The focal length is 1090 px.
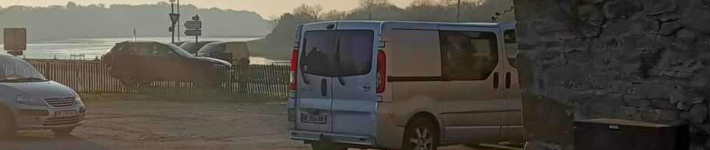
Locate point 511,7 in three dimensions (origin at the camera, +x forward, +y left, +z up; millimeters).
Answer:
(8626, -1213, 529)

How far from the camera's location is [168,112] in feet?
71.7

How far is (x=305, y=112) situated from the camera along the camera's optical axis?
12503 millimetres

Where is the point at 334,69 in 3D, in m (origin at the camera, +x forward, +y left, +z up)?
(12.25, 0.23, 0.06)

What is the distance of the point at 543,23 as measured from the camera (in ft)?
26.2

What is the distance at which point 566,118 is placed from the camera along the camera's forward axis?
789 cm

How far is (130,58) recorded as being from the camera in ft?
101

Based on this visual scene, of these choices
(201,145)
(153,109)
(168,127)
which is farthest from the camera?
(153,109)

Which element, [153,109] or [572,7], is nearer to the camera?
[572,7]

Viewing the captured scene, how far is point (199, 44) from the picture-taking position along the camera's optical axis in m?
43.9

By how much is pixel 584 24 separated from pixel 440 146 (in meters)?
6.43

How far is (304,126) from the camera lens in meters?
12.5

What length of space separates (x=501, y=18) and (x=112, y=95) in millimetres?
16743

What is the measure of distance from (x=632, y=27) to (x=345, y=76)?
517cm

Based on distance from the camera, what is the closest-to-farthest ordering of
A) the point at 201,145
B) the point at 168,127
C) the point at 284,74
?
1. the point at 201,145
2. the point at 168,127
3. the point at 284,74

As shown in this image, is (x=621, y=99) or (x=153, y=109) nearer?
(x=621, y=99)

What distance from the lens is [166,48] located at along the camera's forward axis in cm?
3107

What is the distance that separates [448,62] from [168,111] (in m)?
10.9

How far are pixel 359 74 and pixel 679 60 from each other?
17.4ft

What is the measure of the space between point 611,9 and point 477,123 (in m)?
5.37

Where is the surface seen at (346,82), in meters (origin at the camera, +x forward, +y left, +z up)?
(12.09, 0.09, -0.08)

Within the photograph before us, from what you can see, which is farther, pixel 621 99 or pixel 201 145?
pixel 201 145

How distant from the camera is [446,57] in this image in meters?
12.4
